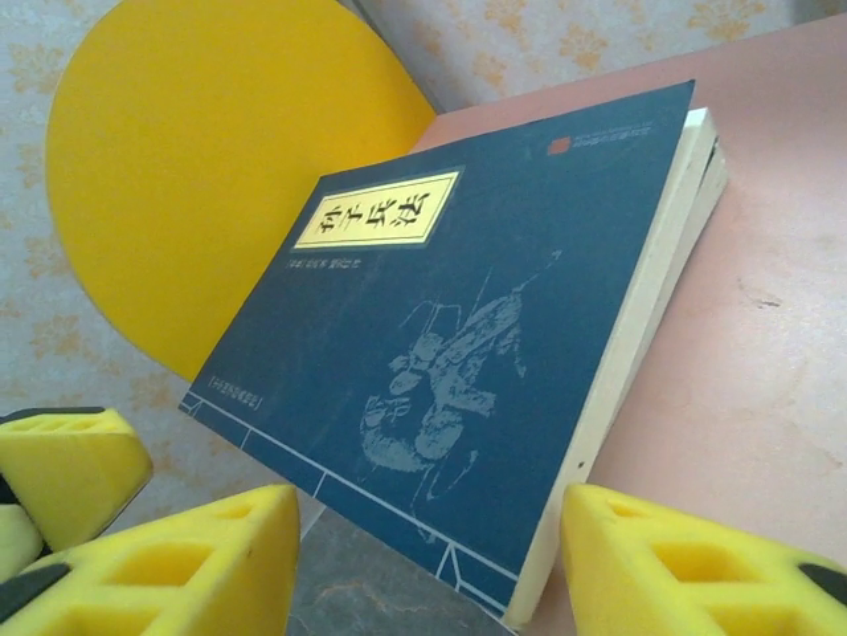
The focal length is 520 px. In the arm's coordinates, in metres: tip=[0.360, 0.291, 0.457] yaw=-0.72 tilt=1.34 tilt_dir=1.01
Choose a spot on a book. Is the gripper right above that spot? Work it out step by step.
Book: at (428, 361)
Going straight down, the gripper lands at: (480, 544)
Error right in the picture ≈ -0.009 m
Error up in the picture ≈ 0.052 m
Picture right, in the arm's axes = (cos(yaw), sin(yaw)) = (cos(-0.72), sin(-0.72)) = (0.752, -0.659)
Picture up, in the arm's axes = (-sin(yaw), cos(yaw)) = (0.659, 0.752)
Move = error right × picture right + error up × picture up = -0.009 × (0.752, -0.659) + 0.052 × (0.659, 0.752) = (0.028, 0.045) m
Goal = tip + move = (0.360, 0.291) + (0.028, 0.045) = (0.388, 0.336) m
Length of the move = √(0.028² + 0.045²) = 0.053 m
Lined up (within 0.02 m)? 0.053 ≥ 0.02, so no
